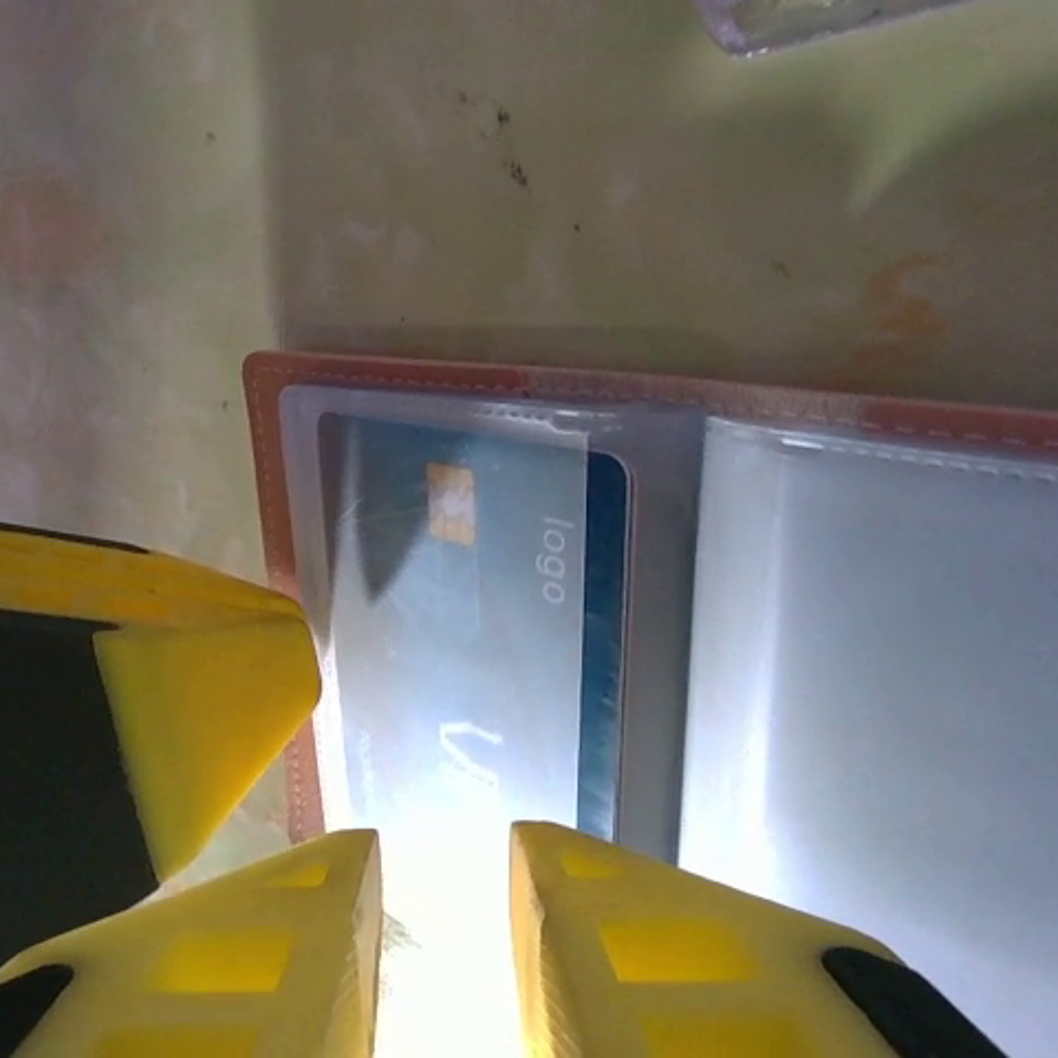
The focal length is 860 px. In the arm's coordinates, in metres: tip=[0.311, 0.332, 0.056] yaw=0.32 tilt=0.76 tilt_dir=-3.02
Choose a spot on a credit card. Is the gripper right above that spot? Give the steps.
Credit card: pixel (481, 640)
Where the gripper would land: (586, 762)
Gap right in the image ≈ -0.017 m
Gap up in the image ≈ 0.012 m
Image right, in the arm's axes = (cos(yaw), sin(yaw)) = (cos(0.32), sin(0.32)) = (0.949, 0.315)
Image up, in the arm's axes = (-sin(yaw), cos(yaw)) = (-0.315, 0.949)
Move = gap right × image right + gap up × image up = -0.017 × (0.949, 0.315) + 0.012 × (-0.315, 0.949) = (-0.020, 0.006) m
Goal = tip + move = (0.311, 0.332) + (-0.020, 0.006) = (0.291, 0.338) m
Length of the move = √((-0.020)² + 0.006²) = 0.021 m
Lined up (within 0.02 m)? 0.021 ≥ 0.02, so no
